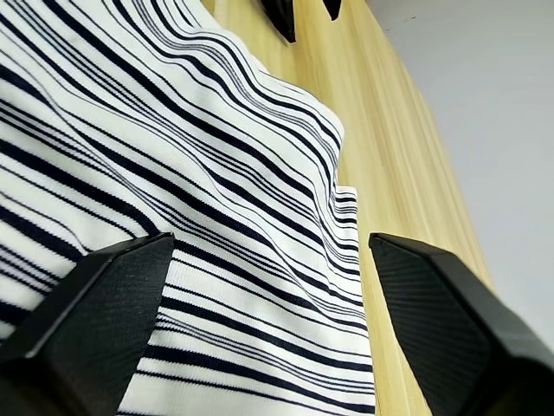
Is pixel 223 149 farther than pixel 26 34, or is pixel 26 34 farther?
pixel 223 149

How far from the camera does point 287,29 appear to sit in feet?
0.842

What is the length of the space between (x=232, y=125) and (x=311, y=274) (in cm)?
9.8

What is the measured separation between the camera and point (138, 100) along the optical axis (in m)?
0.116

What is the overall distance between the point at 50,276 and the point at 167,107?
3.46 inches

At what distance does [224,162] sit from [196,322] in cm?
7.8

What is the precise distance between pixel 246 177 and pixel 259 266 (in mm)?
49

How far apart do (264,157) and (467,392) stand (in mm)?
131

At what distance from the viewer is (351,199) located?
23.8 centimetres

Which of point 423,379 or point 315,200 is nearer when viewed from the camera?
point 423,379

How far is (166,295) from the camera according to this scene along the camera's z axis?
99 mm

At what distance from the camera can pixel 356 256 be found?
0.213 meters

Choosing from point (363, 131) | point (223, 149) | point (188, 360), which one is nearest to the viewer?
point (188, 360)

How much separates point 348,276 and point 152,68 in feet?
0.572

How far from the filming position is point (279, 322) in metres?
0.129

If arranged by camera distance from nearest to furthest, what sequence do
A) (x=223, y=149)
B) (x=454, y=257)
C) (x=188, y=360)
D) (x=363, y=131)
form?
(x=454, y=257) < (x=188, y=360) < (x=223, y=149) < (x=363, y=131)

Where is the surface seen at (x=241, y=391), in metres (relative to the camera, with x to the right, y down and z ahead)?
(-0.013, 0.067, 0.105)

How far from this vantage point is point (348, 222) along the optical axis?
22.1 centimetres

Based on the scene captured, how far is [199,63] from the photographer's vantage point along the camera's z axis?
14.2 centimetres

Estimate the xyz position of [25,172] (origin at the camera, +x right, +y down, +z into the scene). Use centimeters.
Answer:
(-7.4, -1.5, 7.8)

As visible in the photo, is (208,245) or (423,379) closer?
(423,379)

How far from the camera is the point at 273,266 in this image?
131 millimetres

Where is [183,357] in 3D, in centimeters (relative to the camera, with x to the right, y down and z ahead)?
(-3.3, 4.9, 9.6)
